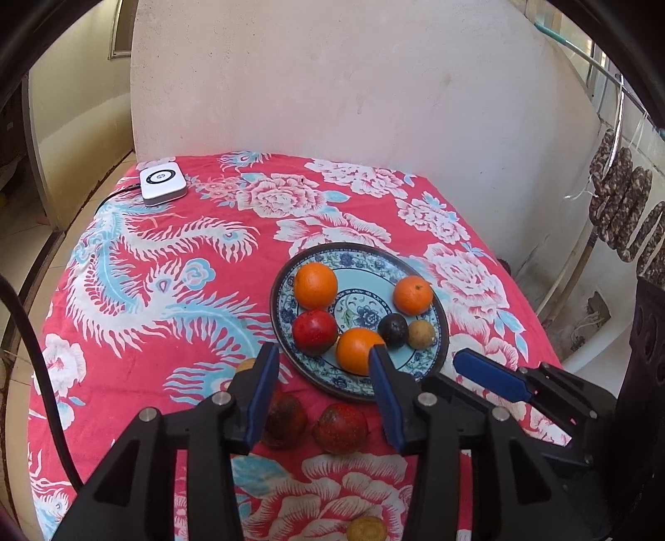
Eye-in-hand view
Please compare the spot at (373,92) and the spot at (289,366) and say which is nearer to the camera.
spot at (289,366)

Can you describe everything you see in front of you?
I see a table covered with a bright red cloth, with a plate of assorted round fruits on it and more round items lying on the cloth nearby. A small white device with a cable sits near the far left edge of the table, and dark gripper parts with blue tips reach in from the bottom. Behind the table is a plain pale wall, and dark, lumpy sausage-like strips hang on the right.

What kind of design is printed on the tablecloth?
It has large pale peony-like flowers and a white and light blue bird with long, feathery plumes.

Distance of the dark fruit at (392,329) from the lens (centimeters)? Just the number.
17.6

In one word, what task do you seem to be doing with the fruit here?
Sorting

